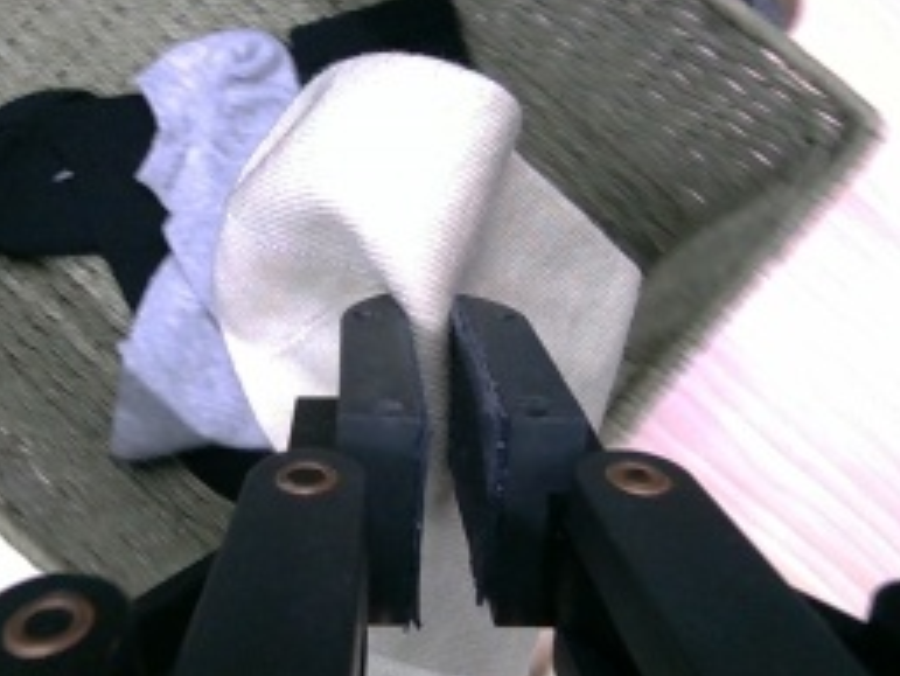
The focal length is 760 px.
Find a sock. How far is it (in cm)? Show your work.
Location: (407, 22)
Edge pixels: (300, 68), (458, 20)
Apparent size = √((458 - 300)² + (68 - 20)²) = 165 px
Physical size ≈ 7.2 cm
Distance from the camera = focal length × physical size / apparent size = 760 × 7.2 / 165 = 33.2 cm
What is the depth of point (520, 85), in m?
0.341
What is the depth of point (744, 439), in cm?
32.7
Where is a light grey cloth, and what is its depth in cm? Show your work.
Location: (218, 85)
Edge pixels: (189, 445), (223, 33)
Apparent size = √((223 - 189)² + (445 - 33)²) = 413 px
Physical size ≈ 17.4 cm
Distance from the camera = focal length × physical size / apparent size = 760 × 17.4 / 413 = 32.0 cm
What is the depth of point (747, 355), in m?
0.331
